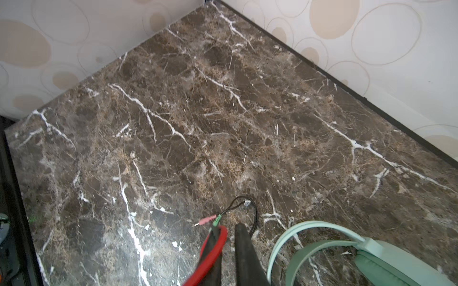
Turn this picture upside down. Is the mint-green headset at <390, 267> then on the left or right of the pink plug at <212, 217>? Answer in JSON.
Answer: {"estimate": "left"}
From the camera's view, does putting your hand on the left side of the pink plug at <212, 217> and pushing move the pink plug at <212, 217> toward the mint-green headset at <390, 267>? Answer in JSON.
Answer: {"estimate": "yes"}
